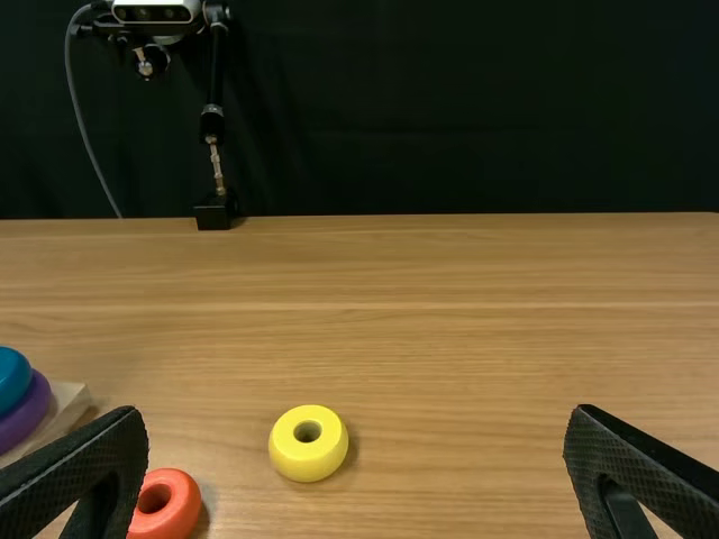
From where this photo was taken, how far away is the black curtain at [449, 107]? Tell me briefly.
Roughly 65.7 centimetres.
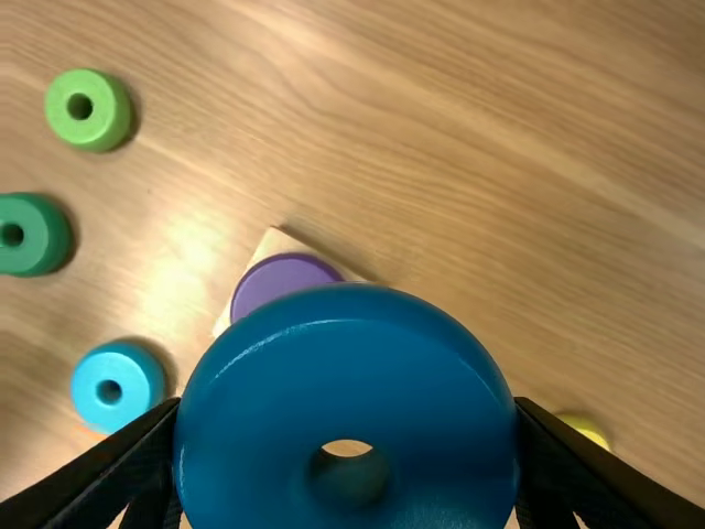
From where this photo was taken, how far away is pixel [25, 168]? Tell me briefly.
Roughly 29.9 centimetres.
